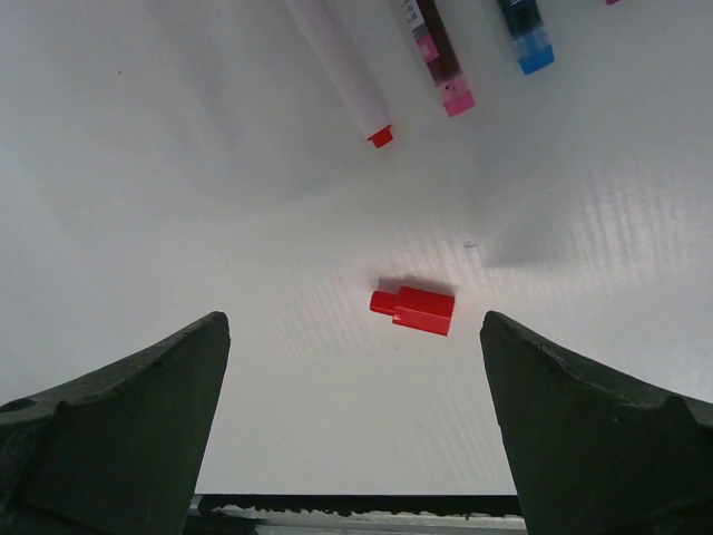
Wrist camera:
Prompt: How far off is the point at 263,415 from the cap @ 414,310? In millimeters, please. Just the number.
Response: 127

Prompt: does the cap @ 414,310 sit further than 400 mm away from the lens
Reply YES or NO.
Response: NO

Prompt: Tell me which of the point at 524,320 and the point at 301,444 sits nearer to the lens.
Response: point at 524,320

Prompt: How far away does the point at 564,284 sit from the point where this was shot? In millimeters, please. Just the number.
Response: 164

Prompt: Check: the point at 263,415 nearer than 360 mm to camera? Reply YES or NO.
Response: YES

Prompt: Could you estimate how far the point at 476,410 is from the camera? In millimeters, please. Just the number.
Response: 204

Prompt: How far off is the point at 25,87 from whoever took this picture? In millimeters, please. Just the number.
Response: 191

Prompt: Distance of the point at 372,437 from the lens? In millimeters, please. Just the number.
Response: 232

